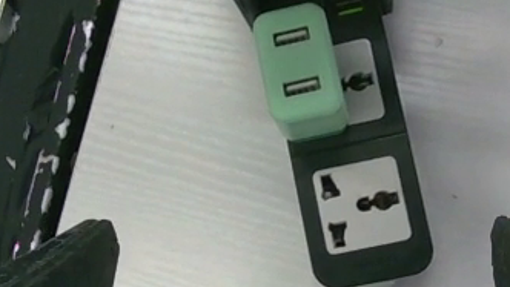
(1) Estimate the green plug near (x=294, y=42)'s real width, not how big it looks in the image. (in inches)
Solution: About 1.0 inches across.
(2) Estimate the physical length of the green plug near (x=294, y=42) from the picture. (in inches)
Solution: Around 1.8 inches long.
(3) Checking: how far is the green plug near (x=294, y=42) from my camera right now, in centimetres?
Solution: The green plug near (x=294, y=42) sits about 22.7 centimetres away.
